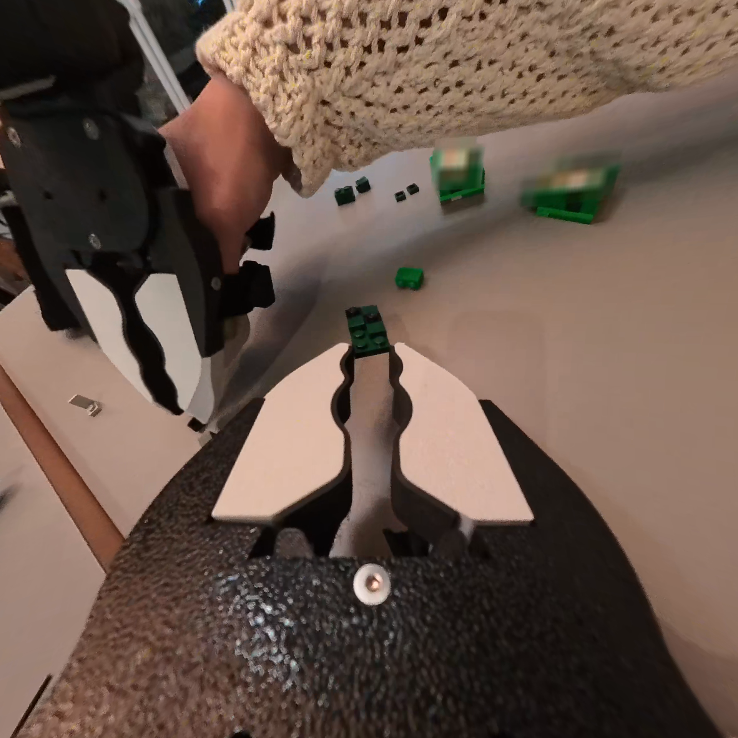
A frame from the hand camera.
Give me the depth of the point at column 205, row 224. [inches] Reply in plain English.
The estimated depth of the point at column 205, row 224 from the camera is 5.6 inches.
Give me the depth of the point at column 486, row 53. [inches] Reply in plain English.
The estimated depth of the point at column 486, row 53 from the camera is 5.2 inches.
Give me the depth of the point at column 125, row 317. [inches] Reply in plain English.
The estimated depth of the point at column 125, row 317 from the camera is 6.0 inches.
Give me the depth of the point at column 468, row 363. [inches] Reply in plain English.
The estimated depth of the point at column 468, row 363 from the camera is 6.6 inches.
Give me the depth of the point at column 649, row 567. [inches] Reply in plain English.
The estimated depth of the point at column 649, row 567 from the camera is 4.3 inches.
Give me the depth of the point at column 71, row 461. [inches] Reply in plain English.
The estimated depth of the point at column 71, row 461 from the camera is 8.5 inches.
